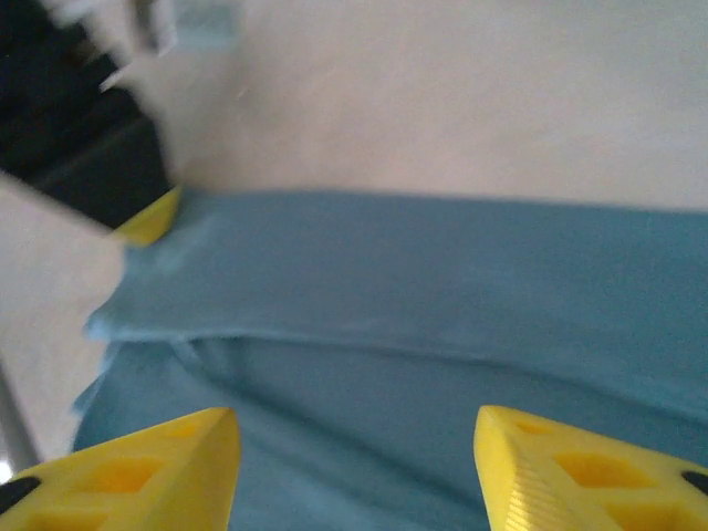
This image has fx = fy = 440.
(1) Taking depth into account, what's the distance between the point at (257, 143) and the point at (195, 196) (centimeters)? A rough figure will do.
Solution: approx. 5 cm
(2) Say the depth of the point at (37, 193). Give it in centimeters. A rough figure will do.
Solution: approx. 17 cm
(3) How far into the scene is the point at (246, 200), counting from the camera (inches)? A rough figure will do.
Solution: approx. 9 in
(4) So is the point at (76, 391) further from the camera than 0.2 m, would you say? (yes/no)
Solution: yes
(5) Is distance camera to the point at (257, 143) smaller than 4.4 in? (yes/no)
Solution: no
